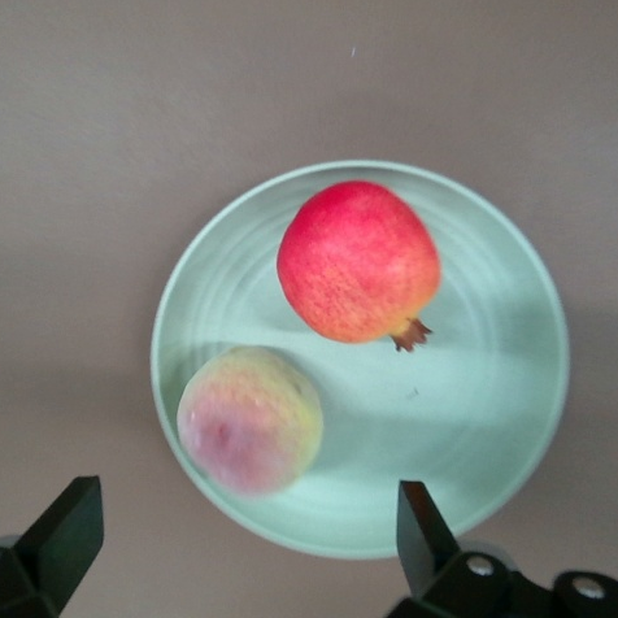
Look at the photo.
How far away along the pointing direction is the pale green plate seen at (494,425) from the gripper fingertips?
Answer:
For the fingertips to be even with the pale green plate seen at (494,425), the arm must advance 124 millimetres.
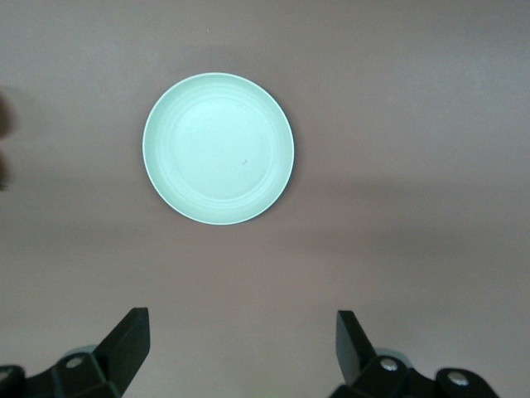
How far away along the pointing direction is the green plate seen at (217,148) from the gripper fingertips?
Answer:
For the fingertips to be even with the green plate seen at (217,148), the arm must advance 348 millimetres.
